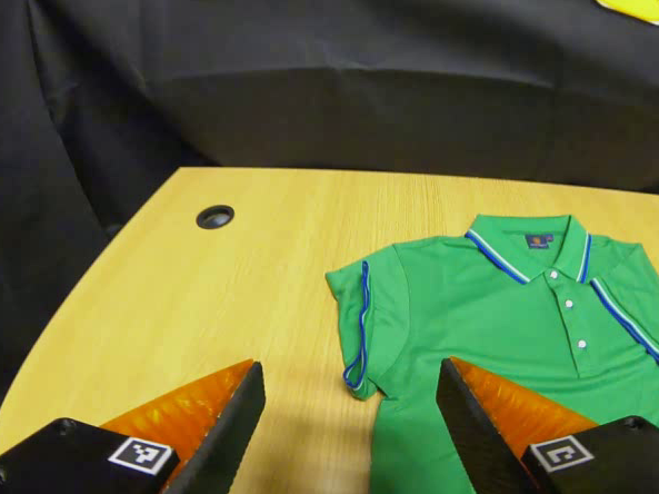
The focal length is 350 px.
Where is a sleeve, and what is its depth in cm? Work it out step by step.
Position in the image: (366, 284)
Endpoints: (338, 329), (409, 317)
Apparent size = √((409 - 338)² + (329 - 317)²) = 72 px
Physical size ≈ 6.5 cm
Distance from the camera = focal length × physical size / apparent size = 350 × 6.5 / 72 = 31.6 cm
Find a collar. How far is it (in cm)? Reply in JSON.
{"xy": [489, 228], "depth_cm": 40.1}
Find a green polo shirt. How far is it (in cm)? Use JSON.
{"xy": [533, 297], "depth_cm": 32.1}
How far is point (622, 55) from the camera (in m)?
0.342
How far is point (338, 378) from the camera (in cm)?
26.1
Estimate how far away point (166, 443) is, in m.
0.075
